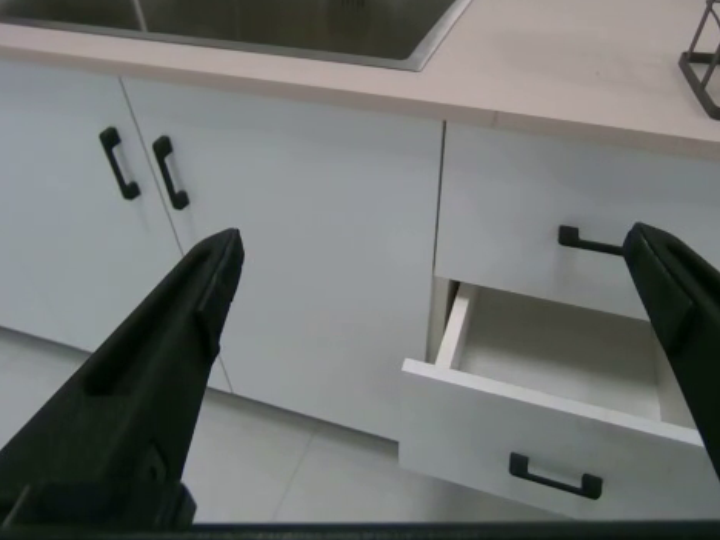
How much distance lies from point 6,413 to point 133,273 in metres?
0.537

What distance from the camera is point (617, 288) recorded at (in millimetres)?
552

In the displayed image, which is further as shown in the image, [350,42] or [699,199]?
[350,42]

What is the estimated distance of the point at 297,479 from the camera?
97.0 cm

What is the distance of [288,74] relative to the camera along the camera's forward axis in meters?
0.530

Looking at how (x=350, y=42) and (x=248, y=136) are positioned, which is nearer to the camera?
(x=248, y=136)

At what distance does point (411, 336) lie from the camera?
718 millimetres

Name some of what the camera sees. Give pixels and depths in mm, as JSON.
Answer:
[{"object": "drawer", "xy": [557, 376], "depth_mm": 714}]

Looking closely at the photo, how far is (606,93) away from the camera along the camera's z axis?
19.02 inches

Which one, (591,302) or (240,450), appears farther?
(240,450)

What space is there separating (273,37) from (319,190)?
47.8 centimetres

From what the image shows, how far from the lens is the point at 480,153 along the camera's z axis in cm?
50.6

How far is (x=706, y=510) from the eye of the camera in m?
0.508

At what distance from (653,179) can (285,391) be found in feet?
2.287

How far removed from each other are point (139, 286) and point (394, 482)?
57.8 cm

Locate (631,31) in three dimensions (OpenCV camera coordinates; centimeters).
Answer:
(35.6, -31.3, 63.1)

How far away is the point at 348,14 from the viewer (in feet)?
2.869

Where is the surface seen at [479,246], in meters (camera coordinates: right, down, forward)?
(0.140, -0.027, 0.581)
